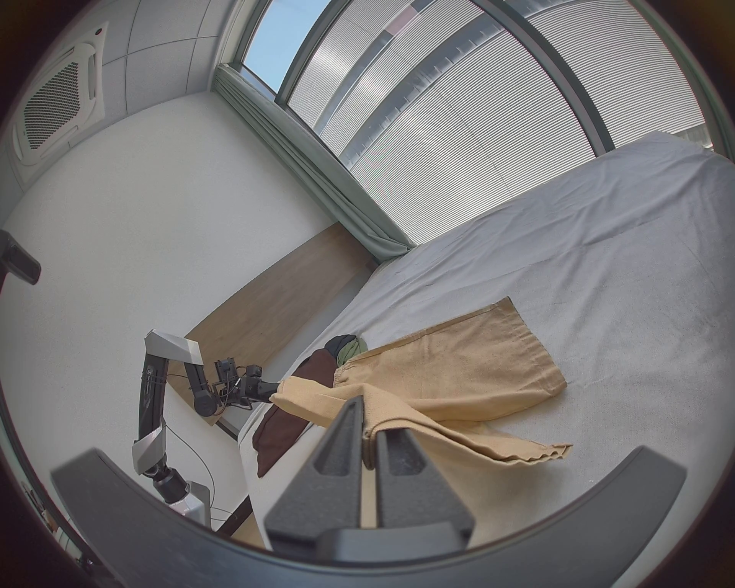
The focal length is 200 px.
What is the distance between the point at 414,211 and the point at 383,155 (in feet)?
1.363

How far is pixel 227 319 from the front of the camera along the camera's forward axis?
89.0 centimetres

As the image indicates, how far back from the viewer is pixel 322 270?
1.285m

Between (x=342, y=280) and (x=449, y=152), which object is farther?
(x=342, y=280)

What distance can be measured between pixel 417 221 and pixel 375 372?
1.107 meters

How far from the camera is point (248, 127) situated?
1.220 m

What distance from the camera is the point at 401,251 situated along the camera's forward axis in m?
1.329

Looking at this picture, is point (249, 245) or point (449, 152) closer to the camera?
point (449, 152)

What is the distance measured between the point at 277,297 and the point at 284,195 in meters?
0.764

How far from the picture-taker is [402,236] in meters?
1.326

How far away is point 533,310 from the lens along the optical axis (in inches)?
11.48

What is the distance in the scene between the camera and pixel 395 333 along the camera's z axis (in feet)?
1.894

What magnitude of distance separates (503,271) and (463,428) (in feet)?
1.274

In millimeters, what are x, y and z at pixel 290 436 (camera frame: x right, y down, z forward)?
(-206, 383, 448)

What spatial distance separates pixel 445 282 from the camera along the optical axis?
616 millimetres

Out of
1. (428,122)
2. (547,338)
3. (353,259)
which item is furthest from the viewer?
(353,259)

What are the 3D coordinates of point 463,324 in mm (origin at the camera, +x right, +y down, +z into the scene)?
(204, 63, 388)

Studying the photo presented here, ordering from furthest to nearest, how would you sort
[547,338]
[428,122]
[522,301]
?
[428,122] > [522,301] > [547,338]

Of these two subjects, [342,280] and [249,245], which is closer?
[249,245]

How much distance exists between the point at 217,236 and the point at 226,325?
0.530m

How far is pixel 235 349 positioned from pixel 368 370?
0.772 meters

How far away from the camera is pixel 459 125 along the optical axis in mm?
796

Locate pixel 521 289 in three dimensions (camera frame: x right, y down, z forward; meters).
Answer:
(0.325, -0.012, 0.351)
